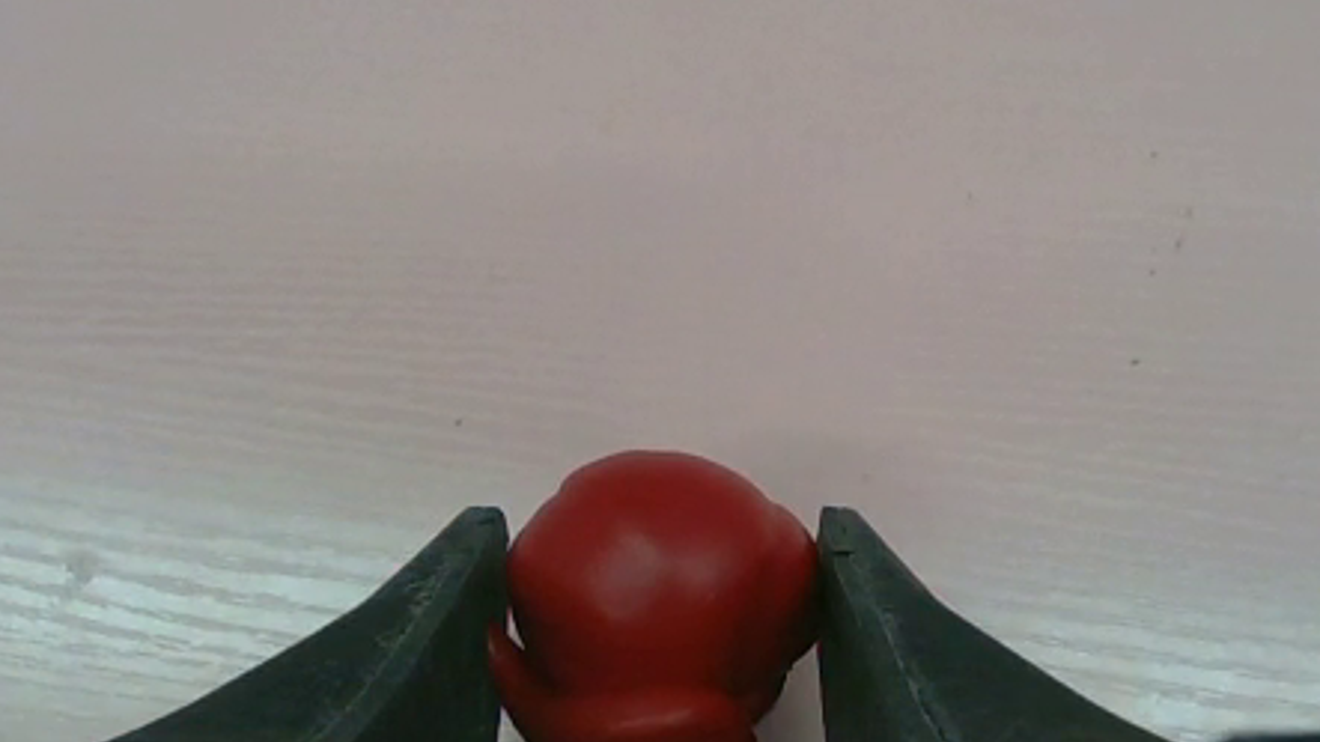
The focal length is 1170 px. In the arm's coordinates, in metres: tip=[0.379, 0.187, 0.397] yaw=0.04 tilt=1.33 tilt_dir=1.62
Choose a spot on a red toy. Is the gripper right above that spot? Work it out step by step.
Red toy: pixel (651, 618)
Spot straight below the gripper: (663, 533)
Offset right in the picture ~ 0.000 m
Offset up in the picture ~ -0.017 m
Picture right, in the arm's axes = (cos(yaw), sin(yaw)) = (cos(0.04), sin(0.04)) = (0.999, 0.040)
Picture up, in the arm's axes = (-sin(yaw), cos(yaw)) = (-0.040, 0.999)
Move = offset right * picture right + offset up * picture up = 0.000 * (0.999, 0.040) + (-0.017) * (-0.040, 0.999) = (0.001, -0.017) m
New position = tip + move = (0.379, 0.187) + (0.001, -0.017) = (0.380, 0.170) m
Length of the move = sqrt(0.001**2 + (-0.017)**2) = 0.017 m
Lined up (within 0.02 m)? 0.017 < 0.02, so yes
